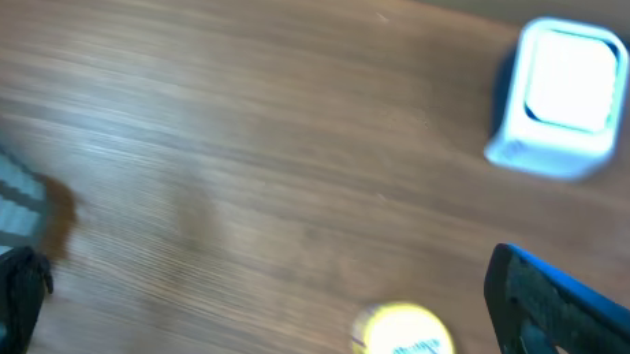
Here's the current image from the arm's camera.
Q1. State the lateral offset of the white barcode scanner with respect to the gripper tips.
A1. The side-to-side move that centers the gripper on the white barcode scanner is 10.3in right.

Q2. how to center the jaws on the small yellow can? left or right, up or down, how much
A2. You point straight at the small yellow can after moving 3.6in right and 7.6in down.

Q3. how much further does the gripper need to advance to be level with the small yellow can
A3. The axial distance from the jaws to the small yellow can is 5.2in.

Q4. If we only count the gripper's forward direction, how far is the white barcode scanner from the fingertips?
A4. The approach-axis offset between the TCP and the white barcode scanner is 11.4in.

